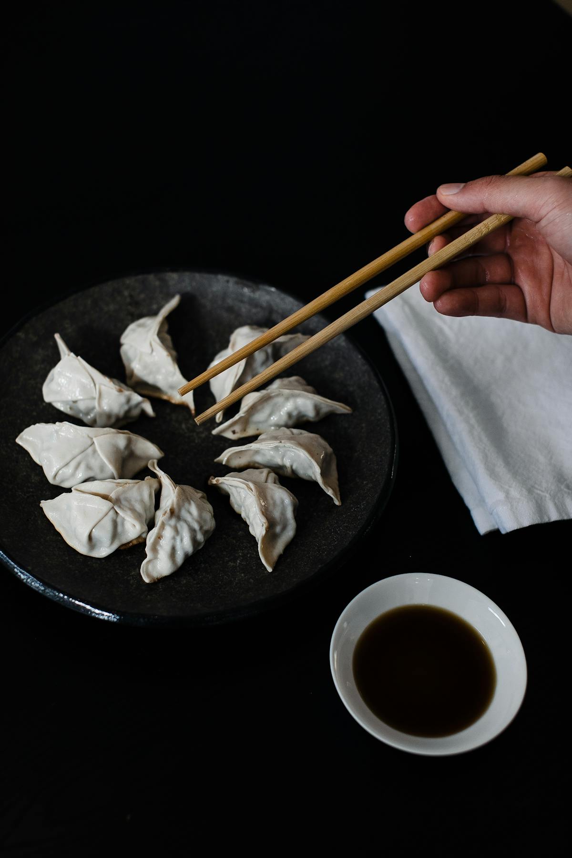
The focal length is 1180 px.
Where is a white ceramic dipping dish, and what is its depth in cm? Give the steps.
Location: (464, 609)
Edges: (342, 613), (520, 700)
Apparent size = √((520 − 342)² + (700 − 613)²) = 198 px
Actual size ≈ 9.0 cm
Depth = focal length × actual size ÷ apparent size = 1180 × 9.0 ÷ 198 = 53.6 cm
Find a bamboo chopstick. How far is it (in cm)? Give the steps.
Location: (351, 283)
Edges: (181, 394), (544, 157)
Apparent size = √((544 − 181)² + (394 − 157)²) = 434 px
Actual size ≈ 22.6 cm
Depth = focal length × actual size ÷ apparent size = 1180 × 22.6 ÷ 434 = 61.4 cm
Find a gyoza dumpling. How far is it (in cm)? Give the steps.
Location: (85, 452)
Edges: (16, 442), (160, 457)
Apparent size = √((160 − 16)² + (457 − 442)²) = 145 px
Actual size ≈ 7.5 cm
Depth = focal length × actual size ÷ apparent size = 1180 × 7.5 ÷ 145 = 61.0 cm
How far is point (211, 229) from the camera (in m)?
0.790
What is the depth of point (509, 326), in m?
0.709
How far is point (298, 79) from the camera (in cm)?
89.6
